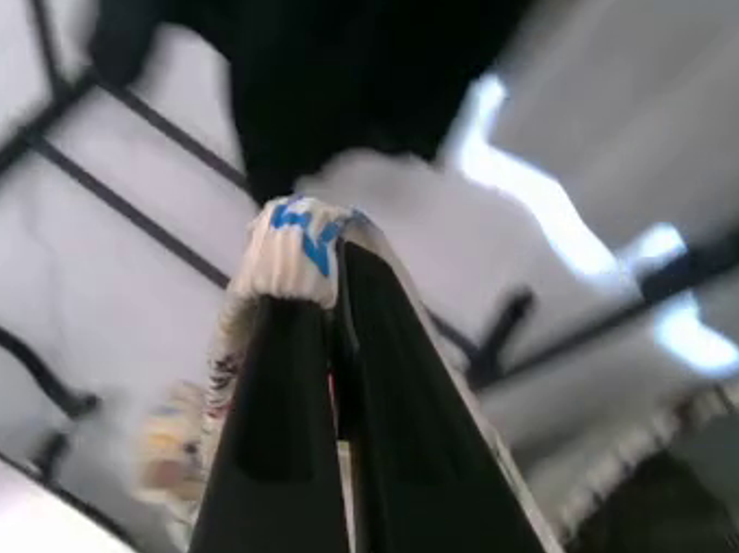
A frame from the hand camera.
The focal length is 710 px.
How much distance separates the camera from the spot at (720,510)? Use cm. 91.8 centimeters
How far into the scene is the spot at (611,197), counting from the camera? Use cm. 110.9 centimeters
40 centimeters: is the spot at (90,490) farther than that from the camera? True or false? true
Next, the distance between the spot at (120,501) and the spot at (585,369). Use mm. 681 millimeters
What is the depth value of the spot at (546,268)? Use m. 1.115 meters
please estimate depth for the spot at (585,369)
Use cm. 108.5 centimeters
